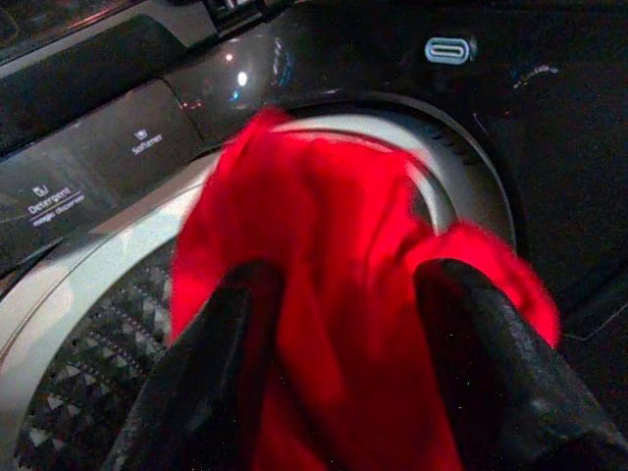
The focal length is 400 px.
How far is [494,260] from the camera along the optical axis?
0.125 m

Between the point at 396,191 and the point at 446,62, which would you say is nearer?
the point at 396,191

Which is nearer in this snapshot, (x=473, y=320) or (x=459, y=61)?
(x=473, y=320)

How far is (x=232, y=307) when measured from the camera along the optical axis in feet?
0.239

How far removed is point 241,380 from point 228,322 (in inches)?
0.40

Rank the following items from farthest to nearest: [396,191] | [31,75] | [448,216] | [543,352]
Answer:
[448,216], [31,75], [396,191], [543,352]

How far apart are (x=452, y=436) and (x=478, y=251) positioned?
0.062 metres

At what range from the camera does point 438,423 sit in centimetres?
8.8

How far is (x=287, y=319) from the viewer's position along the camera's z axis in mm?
100

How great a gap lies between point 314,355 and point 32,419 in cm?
37.6

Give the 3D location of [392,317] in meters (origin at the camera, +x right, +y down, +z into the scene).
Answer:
(0.018, 0.020, 0.099)

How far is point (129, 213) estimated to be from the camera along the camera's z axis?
1.072 ft

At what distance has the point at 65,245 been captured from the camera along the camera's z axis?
32.0 centimetres

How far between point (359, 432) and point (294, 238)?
1.97 inches

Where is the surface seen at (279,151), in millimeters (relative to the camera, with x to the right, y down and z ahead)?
(-11, -24, 117)

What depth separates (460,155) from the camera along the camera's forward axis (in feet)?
1.063

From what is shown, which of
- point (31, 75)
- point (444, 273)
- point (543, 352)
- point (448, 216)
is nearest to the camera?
point (543, 352)

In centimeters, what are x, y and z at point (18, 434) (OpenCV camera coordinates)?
(-26.0, 17.3, 34.6)

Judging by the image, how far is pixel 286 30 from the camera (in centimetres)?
33.9

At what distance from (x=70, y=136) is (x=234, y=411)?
0.985ft

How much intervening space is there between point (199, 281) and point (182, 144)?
0.257 meters

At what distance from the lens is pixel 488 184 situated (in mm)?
306

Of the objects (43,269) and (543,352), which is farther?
(43,269)
